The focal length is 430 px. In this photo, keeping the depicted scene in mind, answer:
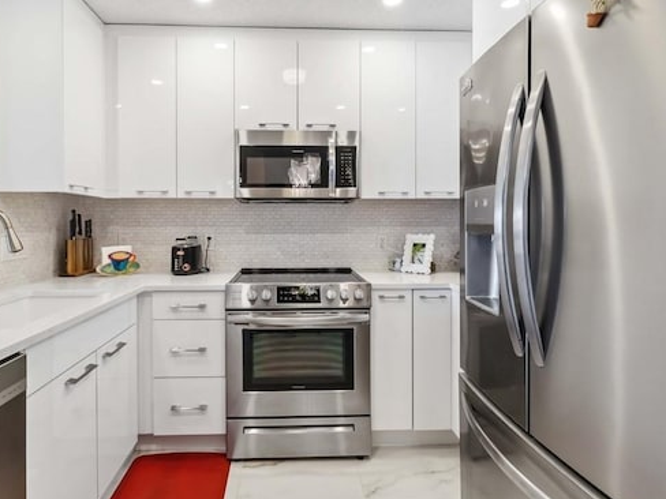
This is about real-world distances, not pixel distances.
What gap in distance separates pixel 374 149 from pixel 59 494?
7.59ft

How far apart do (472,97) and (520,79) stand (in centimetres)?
27

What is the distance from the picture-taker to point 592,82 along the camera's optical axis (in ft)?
2.73

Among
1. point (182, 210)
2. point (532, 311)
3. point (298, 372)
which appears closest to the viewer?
point (532, 311)

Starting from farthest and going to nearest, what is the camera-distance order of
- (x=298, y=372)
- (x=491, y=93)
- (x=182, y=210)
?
1. (x=182, y=210)
2. (x=298, y=372)
3. (x=491, y=93)

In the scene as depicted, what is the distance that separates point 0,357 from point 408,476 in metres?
1.95

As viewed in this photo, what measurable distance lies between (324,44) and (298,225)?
1.18 metres

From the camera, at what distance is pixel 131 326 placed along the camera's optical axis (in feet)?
7.11

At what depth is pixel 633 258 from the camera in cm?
76

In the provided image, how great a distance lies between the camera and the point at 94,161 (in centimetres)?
238

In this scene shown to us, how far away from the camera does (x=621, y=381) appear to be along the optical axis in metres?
0.79

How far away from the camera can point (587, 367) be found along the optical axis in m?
0.87

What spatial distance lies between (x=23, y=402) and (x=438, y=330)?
199 centimetres

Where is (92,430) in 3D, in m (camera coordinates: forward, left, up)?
(1.68, 0.97, -0.73)

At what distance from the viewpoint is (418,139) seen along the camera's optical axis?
9.16ft

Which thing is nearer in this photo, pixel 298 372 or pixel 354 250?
pixel 298 372

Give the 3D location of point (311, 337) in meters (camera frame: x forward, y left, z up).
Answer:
(2.38, 0.12, -0.48)

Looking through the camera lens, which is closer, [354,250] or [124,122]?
[124,122]

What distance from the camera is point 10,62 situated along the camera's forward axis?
76.2 inches

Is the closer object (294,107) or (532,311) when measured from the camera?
(532,311)

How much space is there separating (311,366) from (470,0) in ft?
7.13

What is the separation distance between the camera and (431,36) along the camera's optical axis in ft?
9.05

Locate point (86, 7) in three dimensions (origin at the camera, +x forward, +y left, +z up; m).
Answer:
(2.25, 1.37, 1.35)
